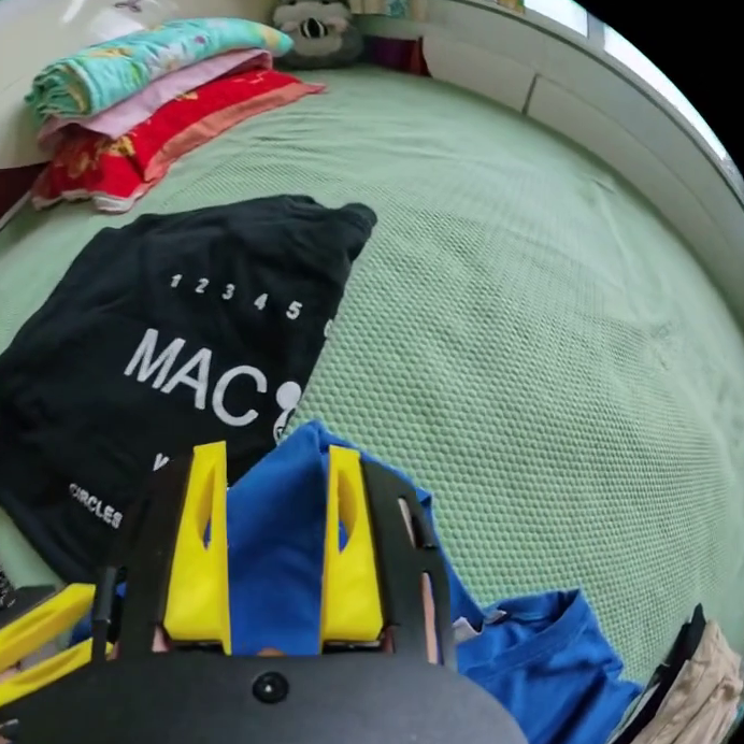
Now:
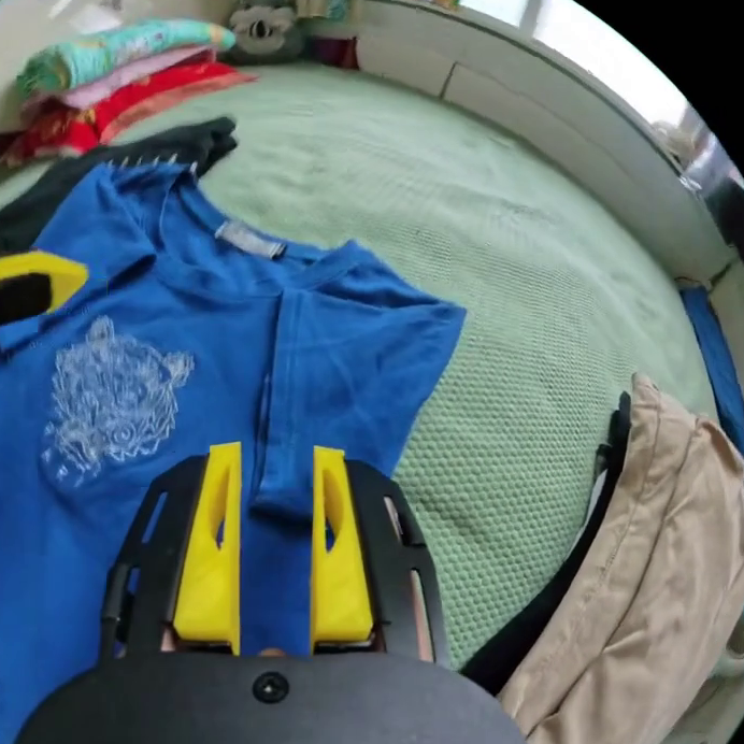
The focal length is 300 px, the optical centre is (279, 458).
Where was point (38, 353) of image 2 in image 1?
hidden
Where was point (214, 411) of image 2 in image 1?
hidden
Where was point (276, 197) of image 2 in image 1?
[445, 377]
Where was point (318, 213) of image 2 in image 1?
[499, 419]
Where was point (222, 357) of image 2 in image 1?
hidden
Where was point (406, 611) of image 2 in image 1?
on the gripper
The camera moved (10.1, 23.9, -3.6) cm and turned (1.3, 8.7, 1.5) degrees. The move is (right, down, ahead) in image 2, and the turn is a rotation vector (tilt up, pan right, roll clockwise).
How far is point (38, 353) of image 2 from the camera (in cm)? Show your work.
In image 1: hidden, so can't triangulate
Depth by eye ≈ 22.3 cm
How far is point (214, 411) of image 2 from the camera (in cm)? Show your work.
In image 1: hidden, so can't triangulate
Depth by eye ≈ 21.9 cm
